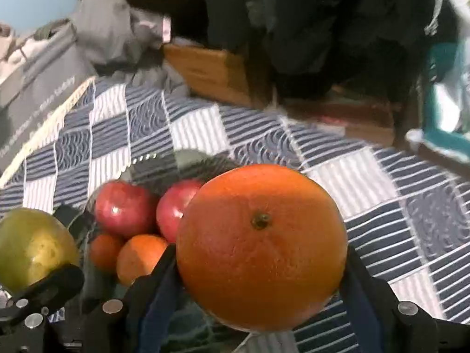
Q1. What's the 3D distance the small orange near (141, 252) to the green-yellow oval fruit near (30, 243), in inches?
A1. That's roughly 5.0 inches.

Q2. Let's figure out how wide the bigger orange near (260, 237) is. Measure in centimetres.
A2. Close to 5.8 centimetres.

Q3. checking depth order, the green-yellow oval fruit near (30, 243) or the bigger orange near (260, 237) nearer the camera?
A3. The bigger orange, by the look of it.

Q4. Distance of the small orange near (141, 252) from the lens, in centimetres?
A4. Looks like 23.9 centimetres.

